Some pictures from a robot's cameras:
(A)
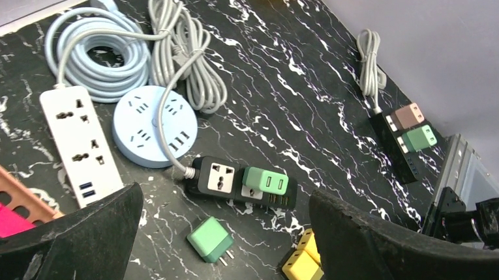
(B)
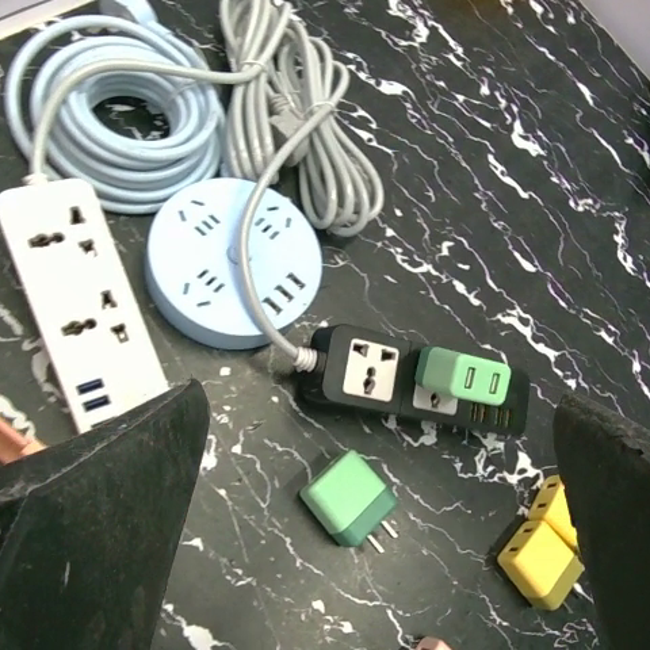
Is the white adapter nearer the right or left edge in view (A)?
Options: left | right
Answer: left
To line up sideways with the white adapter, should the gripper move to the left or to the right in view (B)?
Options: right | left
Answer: left
